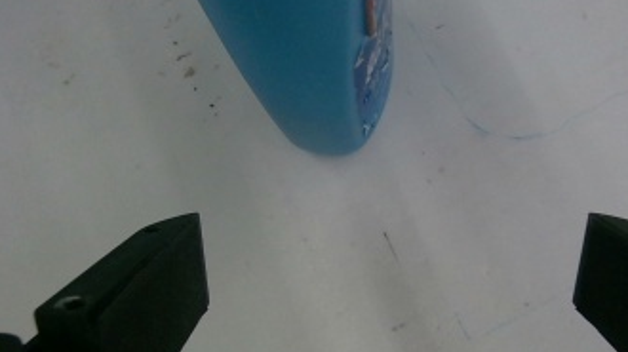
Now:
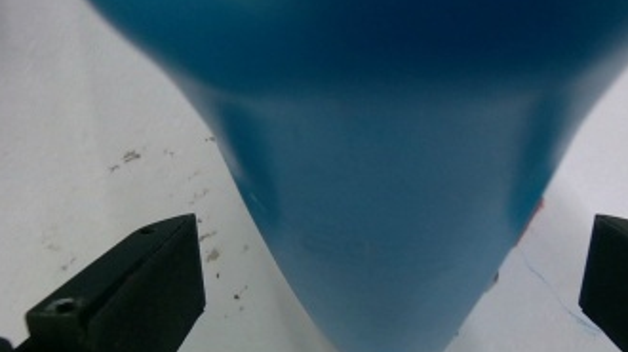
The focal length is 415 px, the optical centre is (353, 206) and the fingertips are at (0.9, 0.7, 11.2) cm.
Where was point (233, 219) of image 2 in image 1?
[204, 42]
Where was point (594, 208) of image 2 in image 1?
[497, 25]
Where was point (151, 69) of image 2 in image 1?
out of view
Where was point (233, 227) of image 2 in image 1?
[204, 49]
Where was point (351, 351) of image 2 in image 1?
[302, 141]
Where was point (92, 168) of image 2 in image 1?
out of view
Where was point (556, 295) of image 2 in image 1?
[460, 106]
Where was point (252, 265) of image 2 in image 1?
[223, 80]
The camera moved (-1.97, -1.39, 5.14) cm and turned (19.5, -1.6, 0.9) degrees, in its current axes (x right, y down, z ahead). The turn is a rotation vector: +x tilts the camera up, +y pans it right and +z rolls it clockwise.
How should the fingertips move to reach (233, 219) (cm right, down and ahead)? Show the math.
In image 1: (204, 42)
Lens distortion: small, but there's too little parallax to triangulate reliably
Estimated depth ≈ 18.9 cm
Right of the camera = (x − centre x) × depth / focal length = (233 − 353) × 18.9 / 415 = -5.5 cm
Down from the camera = (y − centre y) × depth / focal length = (219 − 206) × 18.9 / 415 = 0.6 cm
From the fingertips = (right, down, depth) − fingertips = (-5.5, 0.6, 18.9) − (0.9, 0.7, 11.2) = (-6.4, -0.1, 7.7) cm
Between the fingers? no
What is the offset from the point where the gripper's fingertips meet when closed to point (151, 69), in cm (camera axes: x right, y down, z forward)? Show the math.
In image 1: out of view, so can't triangulate
Estimated depth ≈ 23.5 cm
Right of the camera = (x − centre x) × depth / focal length = (151 − 353) × 23.5 / 415 = -11.4 cm
Down from the camera = (y − centre y) × depth / focal length = (69 − 206) × 23.5 / 415 = -7.8 cm
From the fingertips = (right, down, depth) − fingertips = (-11.4, -7.8, 23.5) − (0.9, 0.7, 11.2) = (-12.3, -8.5, 12.3) cm
Between the fingers? no
